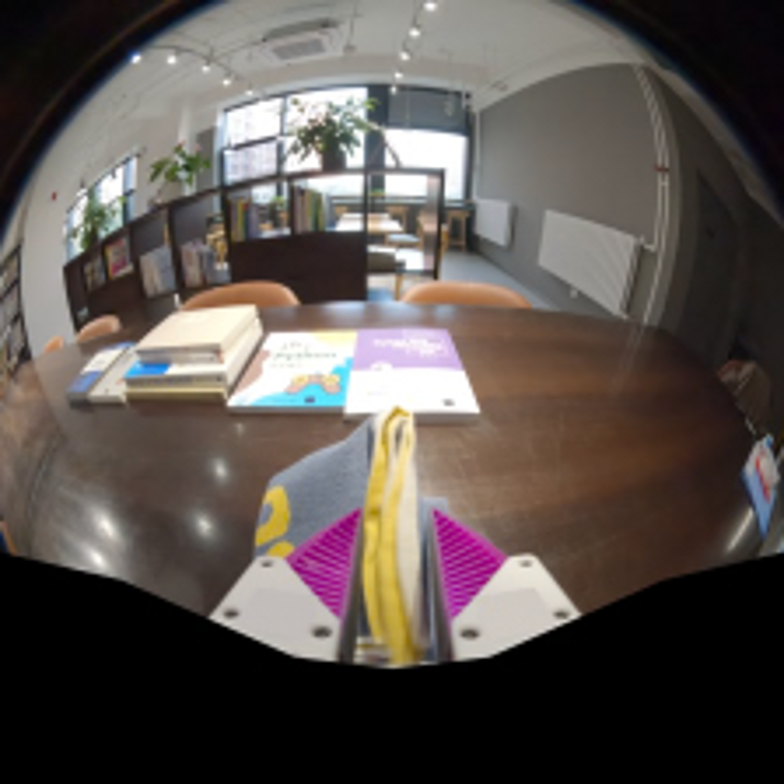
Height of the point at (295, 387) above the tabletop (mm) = 16
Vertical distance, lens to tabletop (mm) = 286
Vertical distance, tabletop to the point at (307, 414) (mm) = 0
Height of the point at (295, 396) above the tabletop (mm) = 16
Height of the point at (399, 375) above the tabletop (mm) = 17
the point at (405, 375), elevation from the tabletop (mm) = 18
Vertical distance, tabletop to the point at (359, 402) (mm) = 16
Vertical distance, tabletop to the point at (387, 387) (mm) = 18
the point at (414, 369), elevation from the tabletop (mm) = 19
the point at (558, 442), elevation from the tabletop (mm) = 0
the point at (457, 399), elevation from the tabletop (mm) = 19
